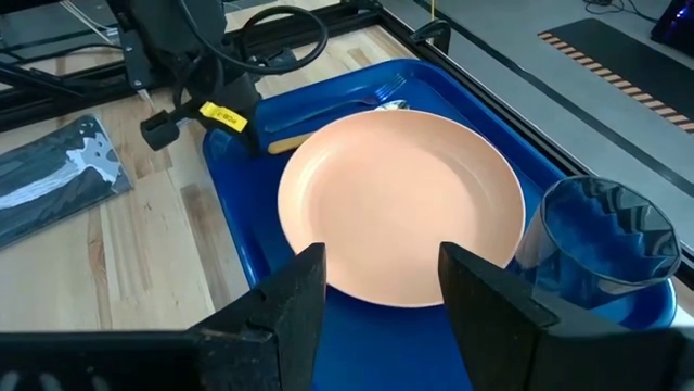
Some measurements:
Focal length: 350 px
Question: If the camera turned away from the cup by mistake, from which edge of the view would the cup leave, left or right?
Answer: Right.

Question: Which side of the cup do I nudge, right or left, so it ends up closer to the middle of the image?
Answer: Right.

